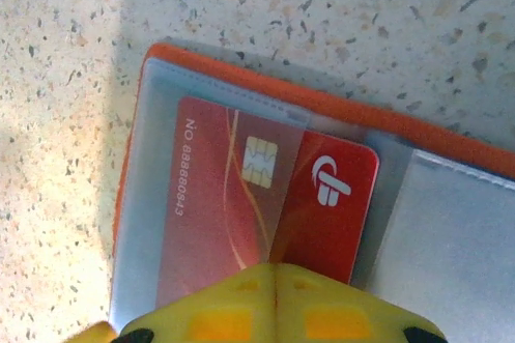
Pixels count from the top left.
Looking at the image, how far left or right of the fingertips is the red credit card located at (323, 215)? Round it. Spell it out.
one centimetre right

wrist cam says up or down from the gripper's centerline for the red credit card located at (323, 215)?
up

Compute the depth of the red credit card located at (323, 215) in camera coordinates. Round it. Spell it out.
nine centimetres

